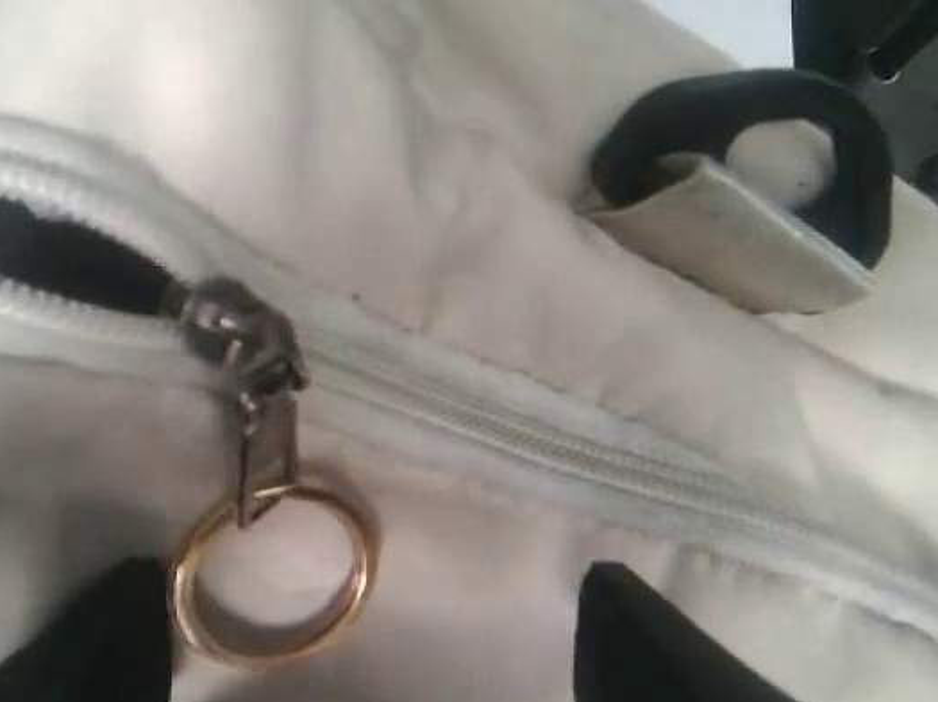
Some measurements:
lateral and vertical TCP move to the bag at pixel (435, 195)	0.01 m right / 0.05 m up.
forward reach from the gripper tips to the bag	0.03 m.
